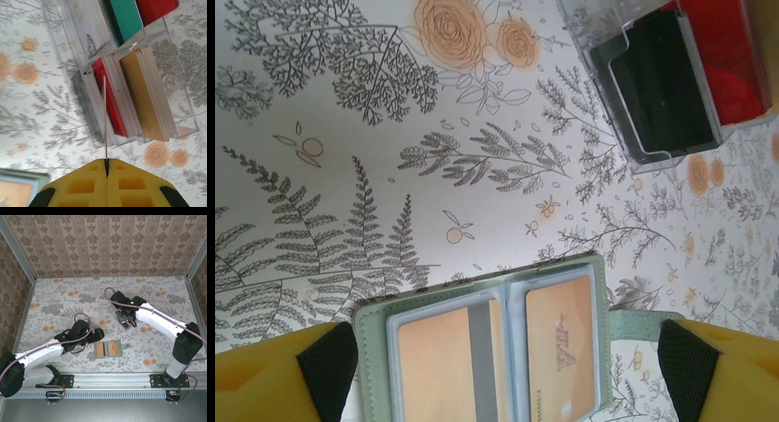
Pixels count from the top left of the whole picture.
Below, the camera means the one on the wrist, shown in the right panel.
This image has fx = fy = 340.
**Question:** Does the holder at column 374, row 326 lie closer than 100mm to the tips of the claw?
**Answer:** Yep

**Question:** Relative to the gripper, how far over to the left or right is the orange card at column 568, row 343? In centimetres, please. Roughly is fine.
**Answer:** Estimate: 4cm right.

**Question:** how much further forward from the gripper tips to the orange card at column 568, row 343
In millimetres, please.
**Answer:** Something like 80mm.

